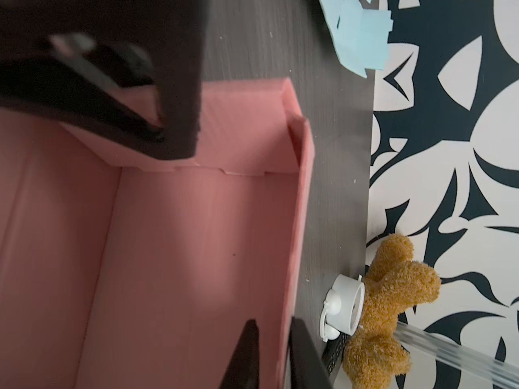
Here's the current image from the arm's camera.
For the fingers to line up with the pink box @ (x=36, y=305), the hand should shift 11 cm left.
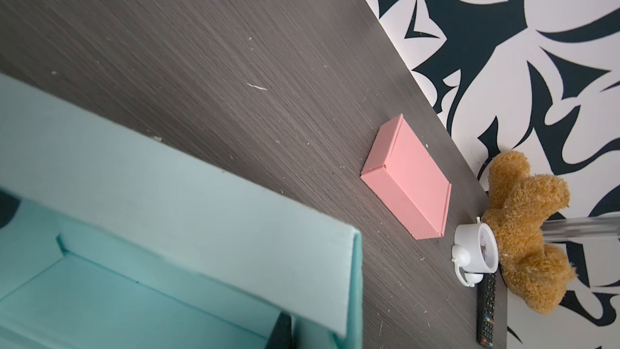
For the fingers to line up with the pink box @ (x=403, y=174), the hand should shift 11 cm right.
